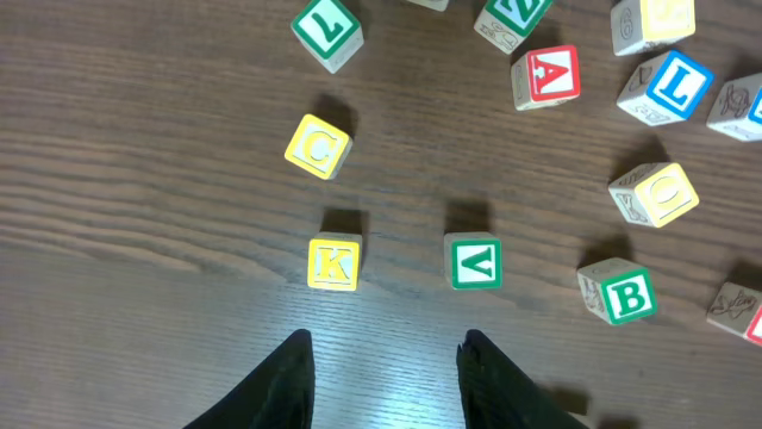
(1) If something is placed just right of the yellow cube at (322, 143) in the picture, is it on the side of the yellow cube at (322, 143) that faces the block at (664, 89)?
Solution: Yes.
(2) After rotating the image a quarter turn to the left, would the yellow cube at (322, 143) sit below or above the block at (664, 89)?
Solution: Below.
